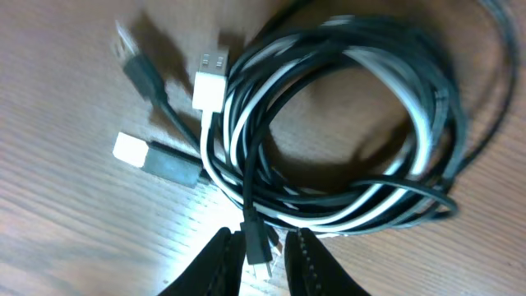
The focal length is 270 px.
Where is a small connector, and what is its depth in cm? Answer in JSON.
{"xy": [210, 75], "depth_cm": 10.7}
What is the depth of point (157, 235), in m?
0.167
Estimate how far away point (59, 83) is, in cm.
13.1
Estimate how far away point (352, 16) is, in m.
0.114
